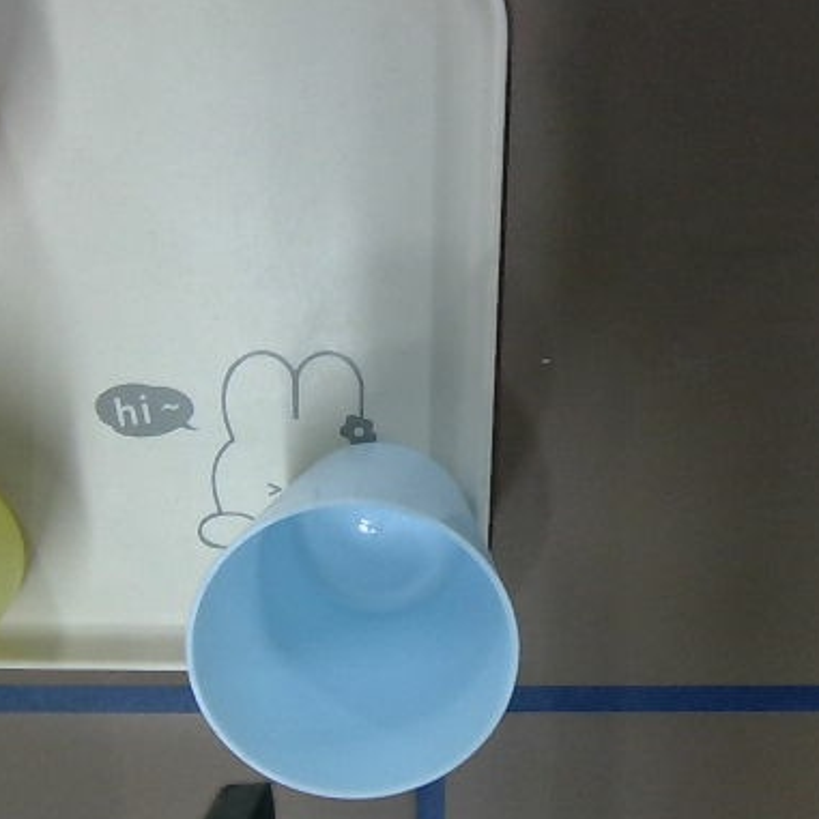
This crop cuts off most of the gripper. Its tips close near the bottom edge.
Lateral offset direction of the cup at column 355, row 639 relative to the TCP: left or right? left
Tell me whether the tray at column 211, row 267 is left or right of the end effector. left
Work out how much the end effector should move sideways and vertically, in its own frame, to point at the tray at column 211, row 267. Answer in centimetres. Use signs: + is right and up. (-9.9, 9.3)
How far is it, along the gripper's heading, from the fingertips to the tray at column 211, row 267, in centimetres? 13.7
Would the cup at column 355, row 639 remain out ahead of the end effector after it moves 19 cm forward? No
